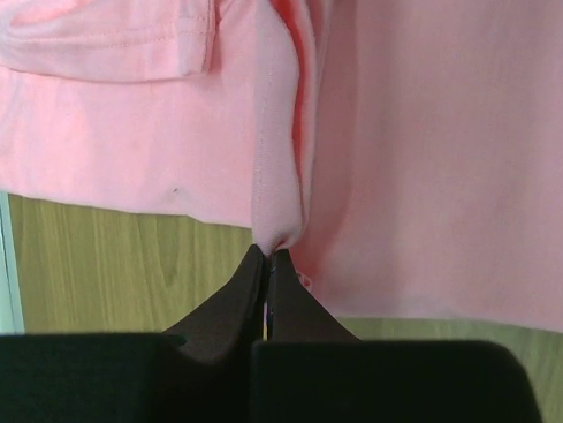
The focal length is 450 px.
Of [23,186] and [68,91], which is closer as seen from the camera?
[68,91]

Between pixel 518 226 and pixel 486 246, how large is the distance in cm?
1.3

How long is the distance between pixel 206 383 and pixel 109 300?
255 millimetres

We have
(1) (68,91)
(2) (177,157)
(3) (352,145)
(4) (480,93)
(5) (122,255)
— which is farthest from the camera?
(5) (122,255)

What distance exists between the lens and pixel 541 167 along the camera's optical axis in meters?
0.15

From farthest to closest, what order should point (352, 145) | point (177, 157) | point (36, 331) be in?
1. point (36, 331)
2. point (177, 157)
3. point (352, 145)

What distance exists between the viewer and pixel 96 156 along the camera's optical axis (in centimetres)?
24.8

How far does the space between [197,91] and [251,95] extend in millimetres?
32

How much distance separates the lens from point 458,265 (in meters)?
0.17

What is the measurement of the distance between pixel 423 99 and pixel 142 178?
150 mm

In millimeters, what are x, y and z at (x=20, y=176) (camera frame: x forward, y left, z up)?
(272, 158, 21)

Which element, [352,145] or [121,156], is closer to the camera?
[352,145]

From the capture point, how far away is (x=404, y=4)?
156 millimetres

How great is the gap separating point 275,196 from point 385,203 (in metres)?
0.05

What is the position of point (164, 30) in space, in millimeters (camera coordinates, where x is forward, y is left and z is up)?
(196, 52, 79)

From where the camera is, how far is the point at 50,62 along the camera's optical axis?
0.770 ft

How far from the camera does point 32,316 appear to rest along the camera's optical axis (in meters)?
0.32

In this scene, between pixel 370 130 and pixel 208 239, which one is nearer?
pixel 370 130

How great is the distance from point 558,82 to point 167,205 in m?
0.18

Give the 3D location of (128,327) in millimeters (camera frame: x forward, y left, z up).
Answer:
(277, 93, -71)

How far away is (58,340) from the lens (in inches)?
1.37

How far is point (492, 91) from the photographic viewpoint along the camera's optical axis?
0.15 metres

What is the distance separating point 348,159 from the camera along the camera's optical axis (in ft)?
0.58
